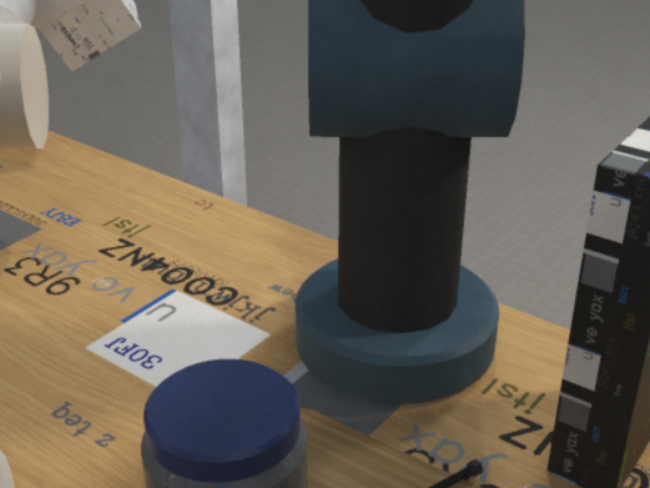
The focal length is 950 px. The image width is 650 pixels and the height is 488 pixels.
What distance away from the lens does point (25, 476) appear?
502mm

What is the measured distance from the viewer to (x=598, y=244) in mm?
428

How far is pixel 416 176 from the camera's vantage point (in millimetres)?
502

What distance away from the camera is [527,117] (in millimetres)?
2685

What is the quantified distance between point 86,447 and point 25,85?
242 mm

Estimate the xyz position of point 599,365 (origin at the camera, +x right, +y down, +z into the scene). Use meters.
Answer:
(0.132, 0.058, 0.455)

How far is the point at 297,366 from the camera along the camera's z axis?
583mm

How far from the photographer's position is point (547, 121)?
8.735 feet

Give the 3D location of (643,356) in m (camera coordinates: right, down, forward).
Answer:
(0.148, 0.052, 0.439)

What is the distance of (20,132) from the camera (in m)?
0.617

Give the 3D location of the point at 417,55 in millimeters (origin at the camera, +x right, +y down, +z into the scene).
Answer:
(45, -91, 458)

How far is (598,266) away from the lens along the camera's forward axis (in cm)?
43.3

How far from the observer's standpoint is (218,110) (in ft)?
5.227
